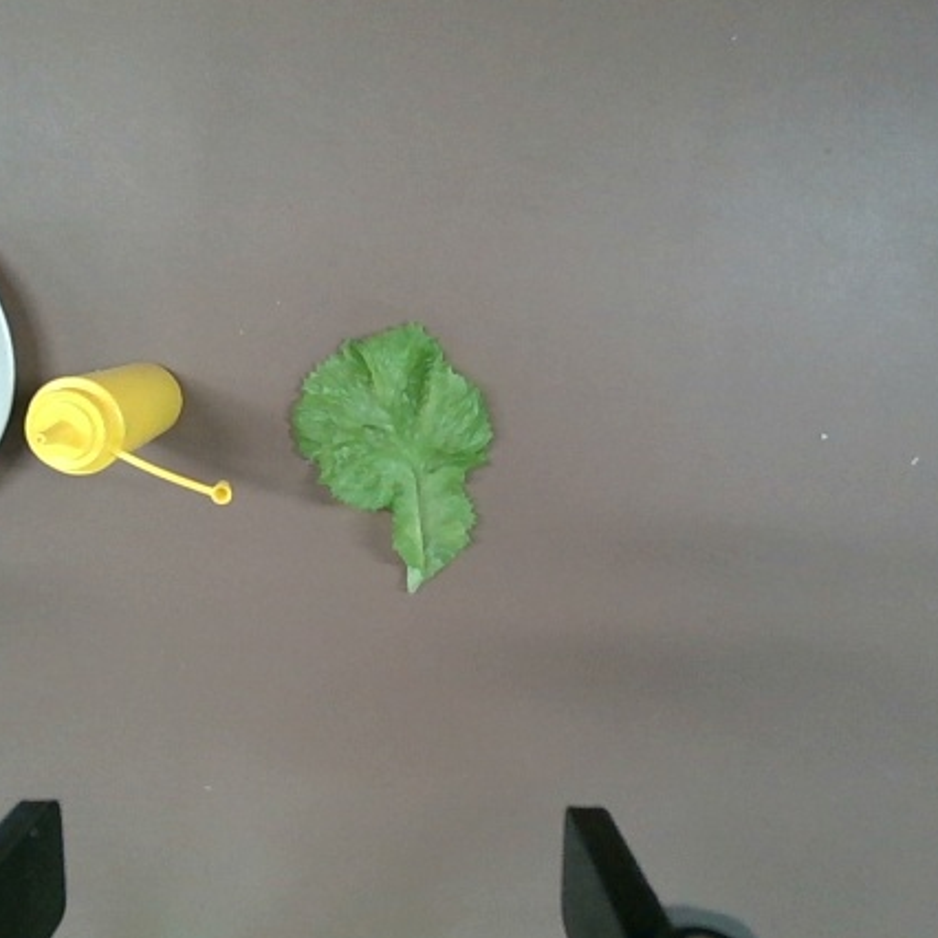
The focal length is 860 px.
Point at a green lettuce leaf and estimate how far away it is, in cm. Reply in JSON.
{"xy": [395, 430], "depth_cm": 53.1}
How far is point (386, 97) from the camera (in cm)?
50.0
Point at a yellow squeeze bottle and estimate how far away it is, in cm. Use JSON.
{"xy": [86, 423], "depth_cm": 39.9}
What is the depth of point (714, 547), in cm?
56.9
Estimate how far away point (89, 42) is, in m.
0.492
